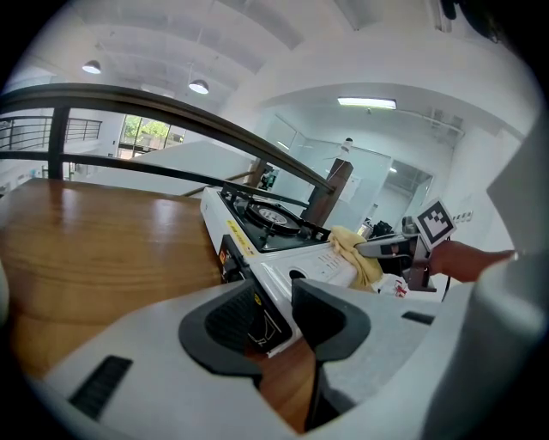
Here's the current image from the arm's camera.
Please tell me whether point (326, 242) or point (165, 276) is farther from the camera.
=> Farther: point (326, 242)
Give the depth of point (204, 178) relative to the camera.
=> 0.474 meters.
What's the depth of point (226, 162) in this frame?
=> Around 2.031 meters.
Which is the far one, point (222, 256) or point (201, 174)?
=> It's point (201, 174).
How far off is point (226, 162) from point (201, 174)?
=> roughly 1.809 meters
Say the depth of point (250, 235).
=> Somewhere near 0.176 meters.
